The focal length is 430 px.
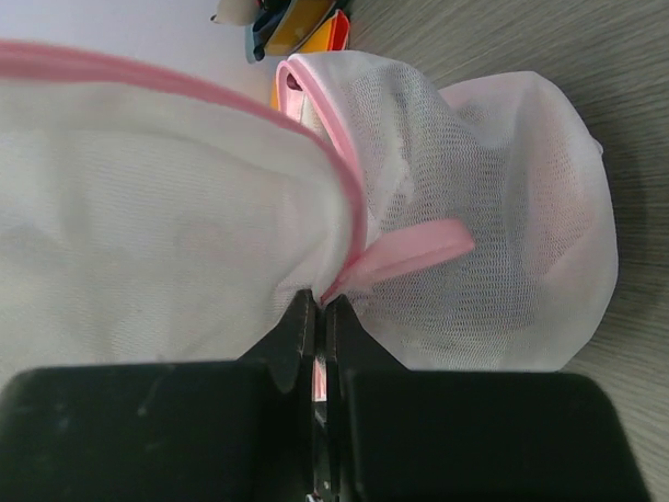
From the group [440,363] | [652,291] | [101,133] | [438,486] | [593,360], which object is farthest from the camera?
[593,360]

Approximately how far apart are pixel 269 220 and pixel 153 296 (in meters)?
0.052

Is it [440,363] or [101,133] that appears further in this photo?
[440,363]

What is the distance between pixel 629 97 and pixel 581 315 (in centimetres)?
10.4

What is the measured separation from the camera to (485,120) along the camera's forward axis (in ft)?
0.606

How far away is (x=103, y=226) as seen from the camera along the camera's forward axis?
14.9 centimetres

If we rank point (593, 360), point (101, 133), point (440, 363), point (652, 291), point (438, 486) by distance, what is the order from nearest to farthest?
point (438, 486), point (101, 133), point (440, 363), point (652, 291), point (593, 360)

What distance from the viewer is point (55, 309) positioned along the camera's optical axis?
0.520 ft

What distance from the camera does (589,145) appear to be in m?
0.174

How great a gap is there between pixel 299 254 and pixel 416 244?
4.1 centimetres

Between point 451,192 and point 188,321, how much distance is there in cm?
10.9

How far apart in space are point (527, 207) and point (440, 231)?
0.201 ft

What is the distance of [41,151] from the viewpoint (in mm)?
141

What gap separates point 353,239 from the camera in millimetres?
137

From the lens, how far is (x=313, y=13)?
51.9 centimetres

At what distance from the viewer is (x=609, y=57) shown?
0.204 metres

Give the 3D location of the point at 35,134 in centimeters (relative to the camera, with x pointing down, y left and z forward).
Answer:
(-3.9, 9.9, 14.0)

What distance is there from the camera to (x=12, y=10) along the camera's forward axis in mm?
657

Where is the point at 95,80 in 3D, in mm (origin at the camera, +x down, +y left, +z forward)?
(-54, 76, 134)

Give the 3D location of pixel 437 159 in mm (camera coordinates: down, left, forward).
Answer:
(-33, -37, 155)

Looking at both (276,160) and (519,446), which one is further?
(276,160)

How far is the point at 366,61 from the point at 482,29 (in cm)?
16.7
